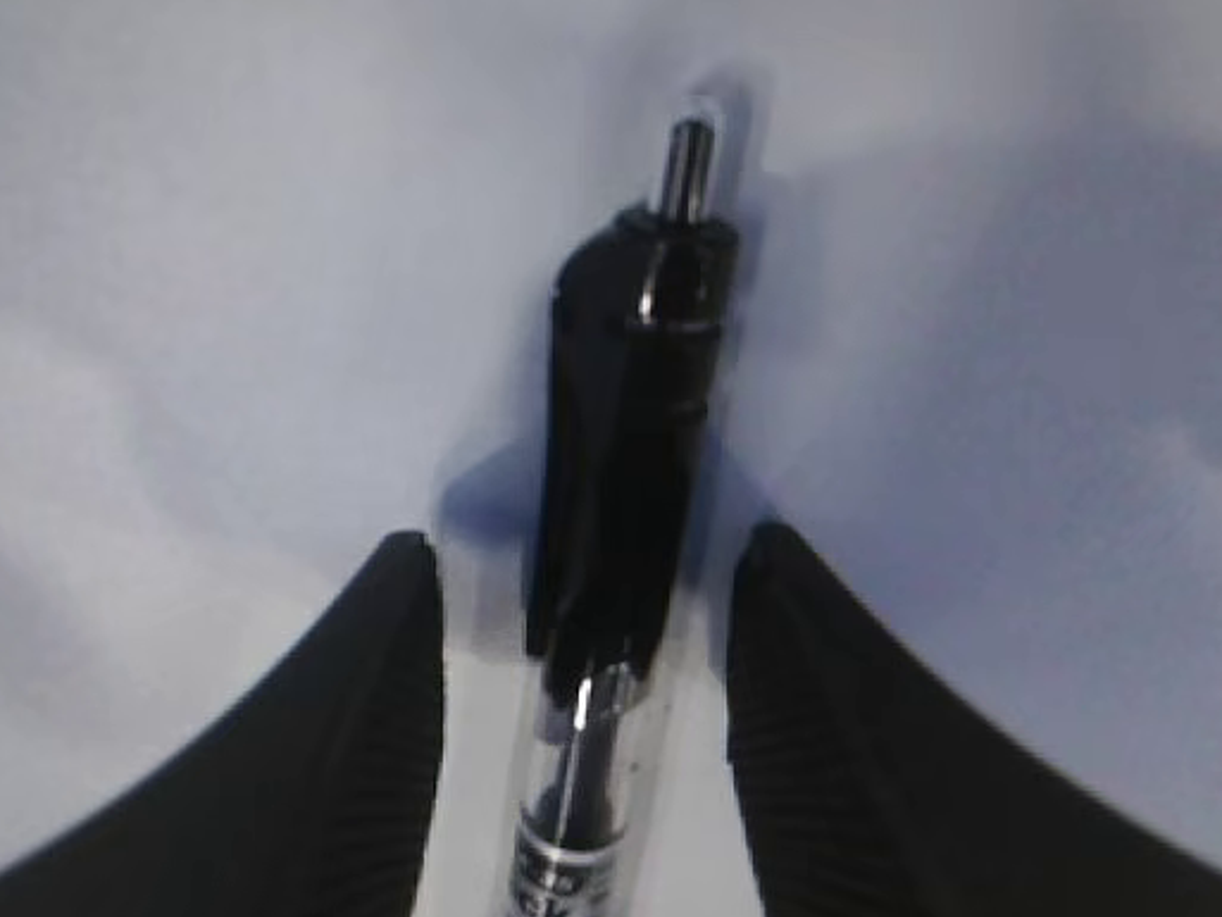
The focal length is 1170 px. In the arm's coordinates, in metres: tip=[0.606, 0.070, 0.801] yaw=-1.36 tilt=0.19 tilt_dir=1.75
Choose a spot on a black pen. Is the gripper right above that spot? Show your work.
Black pen: at (641, 291)
Where the gripper would land: (579, 561)
Gap right in the picture ≈ 0.007 m
Gap up in the picture ≈ 0.032 m
Picture right, in the arm's axes = (cos(yaw), sin(yaw)) = (cos(-1.36), sin(-1.36)) = (0.209, -0.978)
Picture up, in the arm's axes = (-sin(yaw), cos(yaw)) = (0.978, 0.209)
Move = gap right * picture right + gap up * picture up = 0.007 * (0.209, -0.978) + 0.032 * (0.978, 0.209) = (0.033, 0.000) m
New position = tip + move = (0.606, 0.070) + (0.033, 0.000) = (0.639, 0.070) m
Distance to move = sqrt(0.033^2 + 0.000^2) = 0.033 m
Lined up (within 0.02 m)? 0.033 >= 0.02, so no
